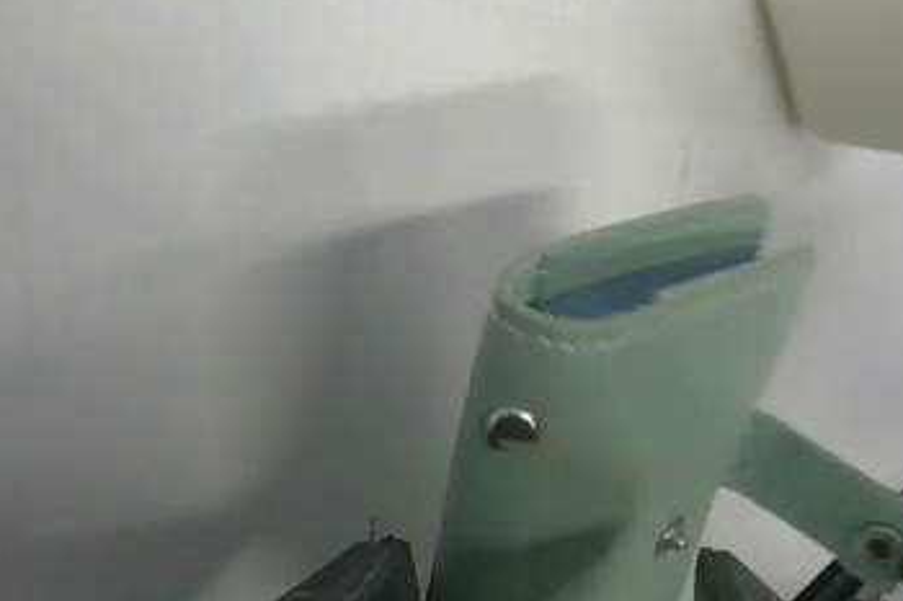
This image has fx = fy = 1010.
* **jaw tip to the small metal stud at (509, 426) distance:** 3.0 cm
